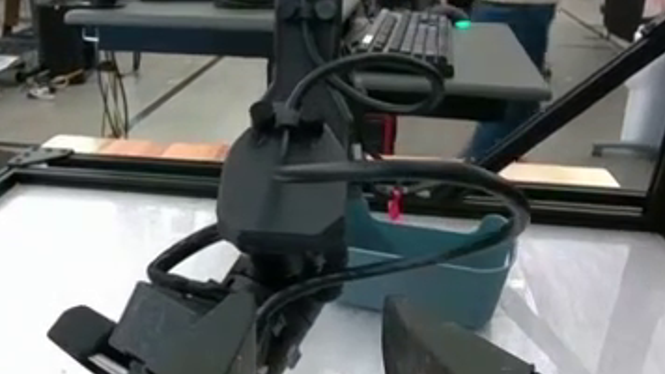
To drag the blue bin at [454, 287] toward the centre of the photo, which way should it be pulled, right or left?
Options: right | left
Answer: left
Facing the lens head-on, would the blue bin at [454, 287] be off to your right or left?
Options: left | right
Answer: left
